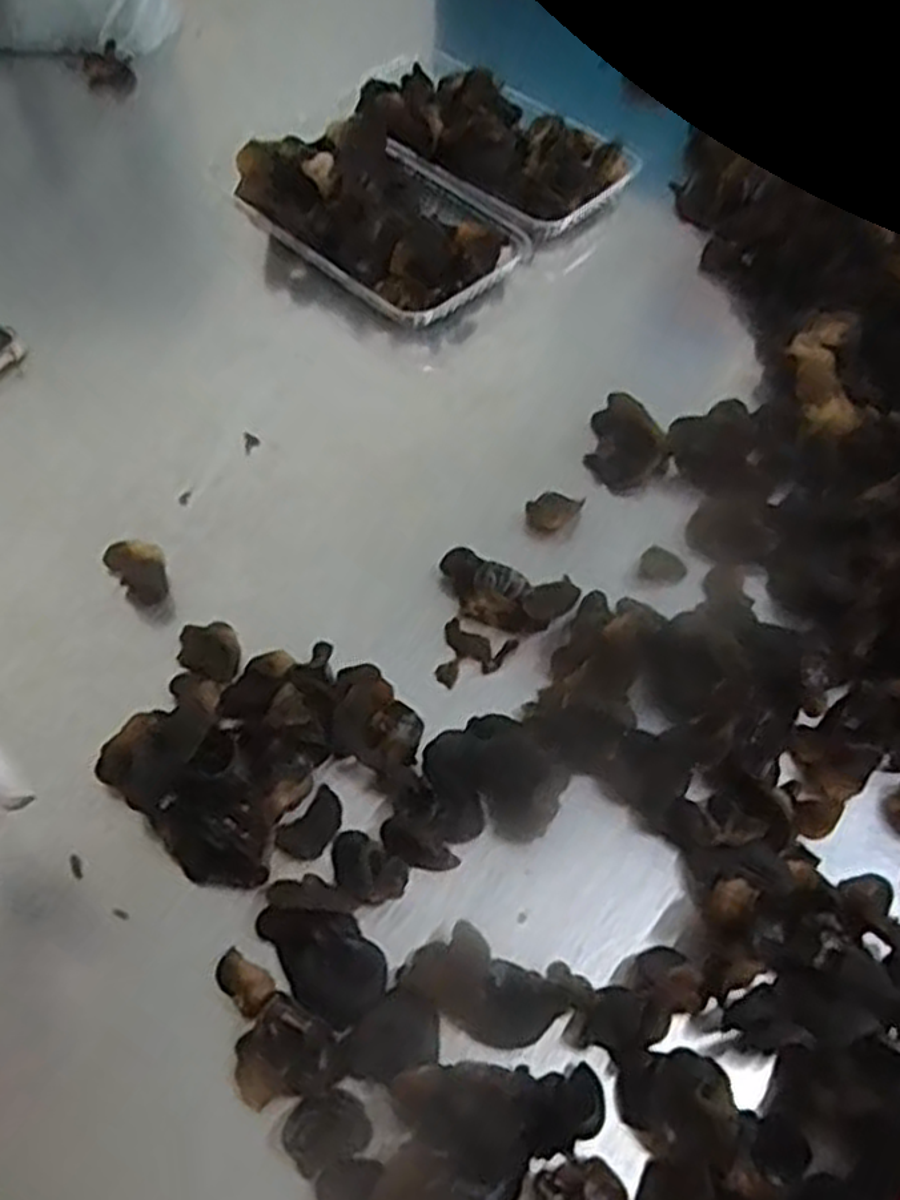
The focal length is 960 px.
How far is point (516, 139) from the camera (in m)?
0.720
